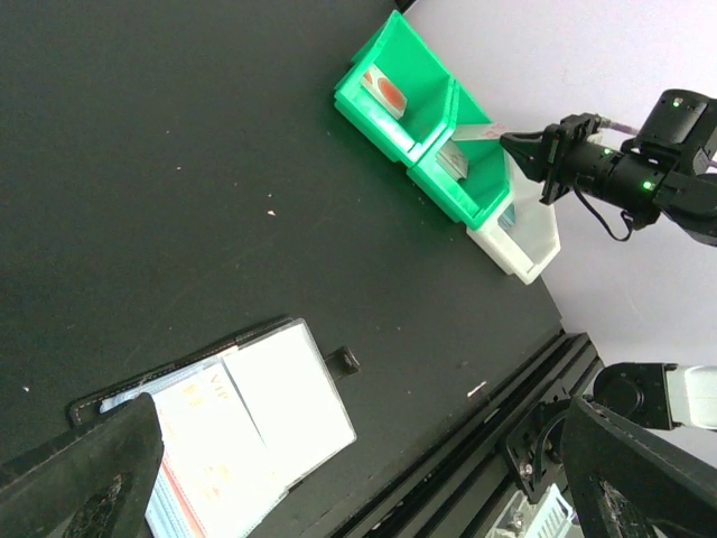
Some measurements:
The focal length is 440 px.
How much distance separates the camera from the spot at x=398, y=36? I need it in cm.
57.4 centimeters.
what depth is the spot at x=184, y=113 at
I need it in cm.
34.9 centimeters or so.
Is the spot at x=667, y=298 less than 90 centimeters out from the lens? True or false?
true
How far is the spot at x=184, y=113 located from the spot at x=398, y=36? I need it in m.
Close to 0.347 meters.
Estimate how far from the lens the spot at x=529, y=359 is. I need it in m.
The depth is 0.586 meters.
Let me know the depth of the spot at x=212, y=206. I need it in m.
Somewhere near 0.330 meters.
